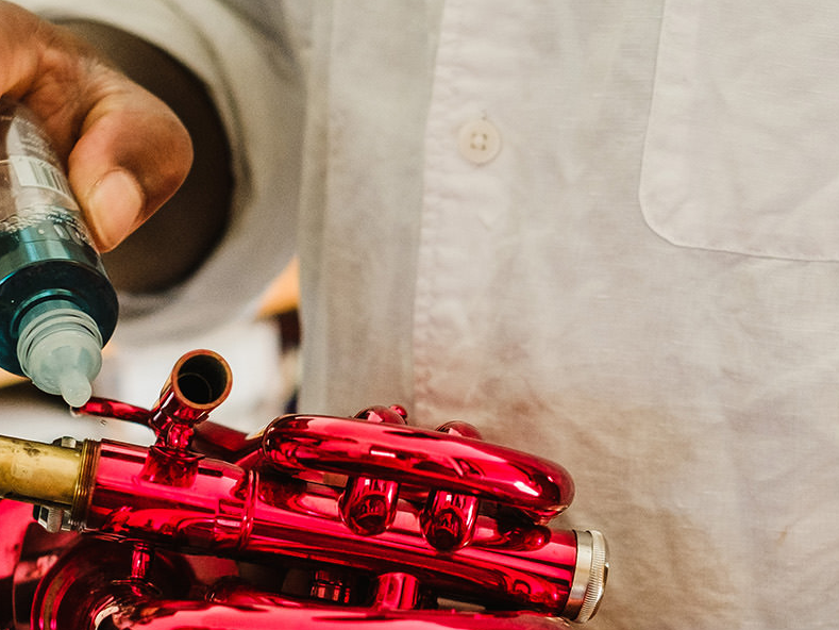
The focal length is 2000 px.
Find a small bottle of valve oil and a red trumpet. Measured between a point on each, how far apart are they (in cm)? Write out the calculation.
Small bottle of valve oil: pixel (36, 267), depth ≈ 49.7 cm
Red trumpet: pixel (251, 580), depth ≈ 52.6 cm
Gap in the image plane ≈ 9.3 cm
Depth gap = 52.6 − 49.7 = 2.9 cm
Straight-line distance = √(gap in the image plane² + depth gap²) = √(9.3² + 2.9²) = 9.7 cm
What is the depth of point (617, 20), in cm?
58.7
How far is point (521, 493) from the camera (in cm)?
50.8
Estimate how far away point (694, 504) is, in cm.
58.5
